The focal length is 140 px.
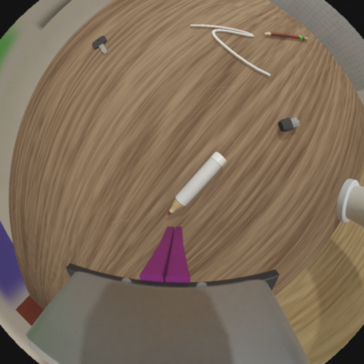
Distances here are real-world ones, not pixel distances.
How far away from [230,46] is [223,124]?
12.9 centimetres

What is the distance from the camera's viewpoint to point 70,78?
144 millimetres

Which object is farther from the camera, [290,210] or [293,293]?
[293,293]

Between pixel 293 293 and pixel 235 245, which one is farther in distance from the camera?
pixel 293 293

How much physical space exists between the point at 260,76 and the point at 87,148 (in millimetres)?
253

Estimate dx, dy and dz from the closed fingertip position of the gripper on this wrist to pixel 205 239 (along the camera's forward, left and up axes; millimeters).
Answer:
(44, -38, -30)

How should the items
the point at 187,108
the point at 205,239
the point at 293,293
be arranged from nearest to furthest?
the point at 187,108 → the point at 205,239 → the point at 293,293

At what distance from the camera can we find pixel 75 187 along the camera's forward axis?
175 millimetres

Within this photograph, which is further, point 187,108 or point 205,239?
point 205,239

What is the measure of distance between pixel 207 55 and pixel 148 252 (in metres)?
0.282

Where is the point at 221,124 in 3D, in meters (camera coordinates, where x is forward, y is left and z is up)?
(0.151, -0.046, 0.066)

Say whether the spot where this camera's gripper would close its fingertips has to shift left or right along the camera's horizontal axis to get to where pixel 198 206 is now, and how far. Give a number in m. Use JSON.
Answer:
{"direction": "right", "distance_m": 0.027}

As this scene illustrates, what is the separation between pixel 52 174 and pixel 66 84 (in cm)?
15.7

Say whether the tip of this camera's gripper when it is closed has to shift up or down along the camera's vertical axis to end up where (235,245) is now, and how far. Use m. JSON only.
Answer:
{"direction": "down", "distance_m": 0.044}

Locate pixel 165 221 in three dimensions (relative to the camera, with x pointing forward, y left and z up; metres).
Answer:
(0.175, 0.020, -0.050)

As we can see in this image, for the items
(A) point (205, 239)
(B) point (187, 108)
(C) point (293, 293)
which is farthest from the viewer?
(C) point (293, 293)

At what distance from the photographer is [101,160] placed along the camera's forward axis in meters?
0.166

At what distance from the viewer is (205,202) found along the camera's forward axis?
0.553 feet

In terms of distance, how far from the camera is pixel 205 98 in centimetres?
14.7

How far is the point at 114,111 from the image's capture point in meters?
0.154

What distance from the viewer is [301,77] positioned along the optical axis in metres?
0.127

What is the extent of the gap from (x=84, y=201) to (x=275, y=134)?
28.1 centimetres

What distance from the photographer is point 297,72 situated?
126 millimetres

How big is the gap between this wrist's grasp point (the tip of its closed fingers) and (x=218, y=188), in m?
0.069

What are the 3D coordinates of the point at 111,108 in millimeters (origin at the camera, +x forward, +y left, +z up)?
(153, 90, 95)

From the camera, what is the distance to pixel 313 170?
15.3 centimetres

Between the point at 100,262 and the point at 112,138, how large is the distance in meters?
0.211
